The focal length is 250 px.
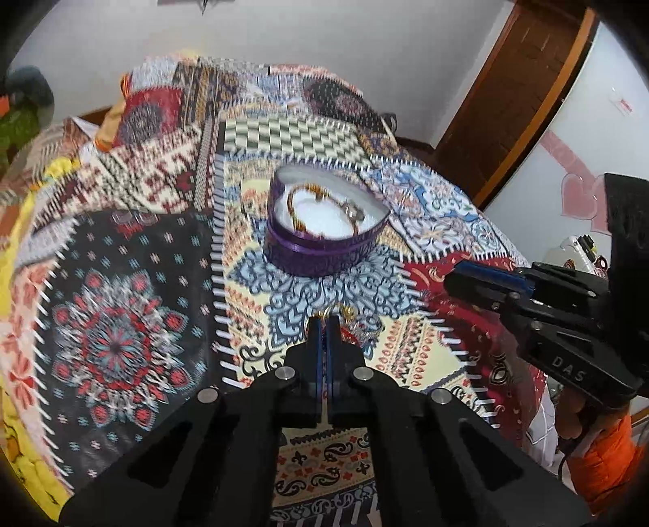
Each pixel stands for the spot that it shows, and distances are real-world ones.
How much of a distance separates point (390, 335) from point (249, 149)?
0.244m

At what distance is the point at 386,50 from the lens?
115.4 centimetres

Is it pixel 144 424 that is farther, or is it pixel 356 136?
pixel 356 136

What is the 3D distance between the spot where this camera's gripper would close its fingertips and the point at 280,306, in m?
0.035

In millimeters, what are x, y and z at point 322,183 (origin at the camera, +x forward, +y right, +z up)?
(204, -3, 65)

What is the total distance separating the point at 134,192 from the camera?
0.603 feet

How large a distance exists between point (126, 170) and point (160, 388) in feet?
0.727

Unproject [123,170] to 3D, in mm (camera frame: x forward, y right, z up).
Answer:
(187, -216, 97)

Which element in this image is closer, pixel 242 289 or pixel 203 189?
pixel 242 289

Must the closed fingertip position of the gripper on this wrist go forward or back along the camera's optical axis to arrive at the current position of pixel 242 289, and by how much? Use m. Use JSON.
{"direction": "forward", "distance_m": 0.022}

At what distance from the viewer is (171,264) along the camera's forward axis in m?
0.154

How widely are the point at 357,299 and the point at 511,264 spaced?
0.938ft

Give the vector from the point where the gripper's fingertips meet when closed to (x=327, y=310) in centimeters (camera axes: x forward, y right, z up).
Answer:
(2.6, 0.1, 0.3)

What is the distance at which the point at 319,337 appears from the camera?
103mm

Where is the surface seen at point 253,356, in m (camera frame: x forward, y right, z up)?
(0.128, -0.040, -0.053)

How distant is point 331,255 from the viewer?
0.159 m

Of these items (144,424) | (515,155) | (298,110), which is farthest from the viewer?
(515,155)

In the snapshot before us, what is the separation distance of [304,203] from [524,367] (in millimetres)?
206

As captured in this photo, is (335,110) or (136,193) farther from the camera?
(335,110)

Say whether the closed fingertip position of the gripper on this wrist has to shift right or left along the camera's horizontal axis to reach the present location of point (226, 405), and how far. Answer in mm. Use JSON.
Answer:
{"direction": "left", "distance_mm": 31}

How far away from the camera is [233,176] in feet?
0.755

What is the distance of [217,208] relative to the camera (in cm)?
20.5

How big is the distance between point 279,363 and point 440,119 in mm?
2387

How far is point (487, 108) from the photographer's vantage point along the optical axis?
1368 millimetres

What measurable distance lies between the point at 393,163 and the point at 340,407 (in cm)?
37.0

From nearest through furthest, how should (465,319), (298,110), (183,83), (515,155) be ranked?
(465,319)
(183,83)
(298,110)
(515,155)

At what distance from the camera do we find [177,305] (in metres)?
0.140
